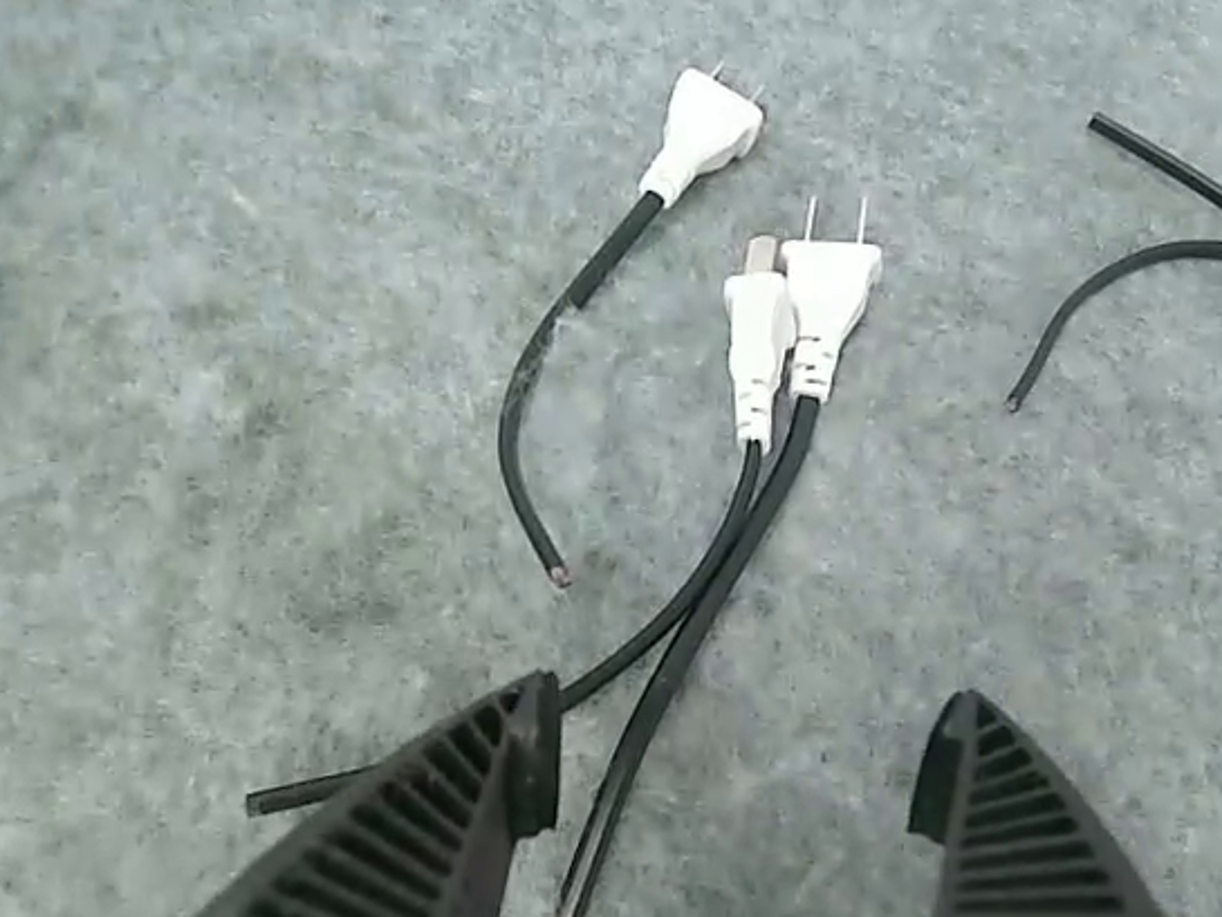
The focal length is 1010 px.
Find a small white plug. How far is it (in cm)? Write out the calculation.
Pixel: (714, 122)
Opposite edges: (683, 194), (725, 88)
Span in the image = √((725 − 683)² + (194 − 88)²) = 114 px
Real span ≈ 3.0 cm
Distance = focal length × real span / span in the image = 1010 × 3.0 / 114 = 26.6 cm
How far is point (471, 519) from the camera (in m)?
0.206
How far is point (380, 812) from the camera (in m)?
0.098
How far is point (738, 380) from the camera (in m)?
0.231
